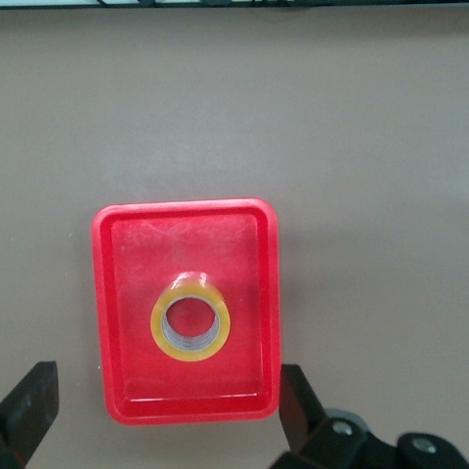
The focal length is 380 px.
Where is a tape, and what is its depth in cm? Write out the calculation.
Location: (181, 347)
Edges: (164, 289), (216, 352)
Span in pixels = sqrt((216 - 164)^2 + (352 - 289)^2) = 82 px
True span: about 11.5 cm
Depth = focal length * true span / span in pixels = 380 * 11.5 / 82 = 53.3 cm
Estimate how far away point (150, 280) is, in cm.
57.4
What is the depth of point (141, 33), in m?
0.54
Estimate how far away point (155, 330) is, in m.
0.54
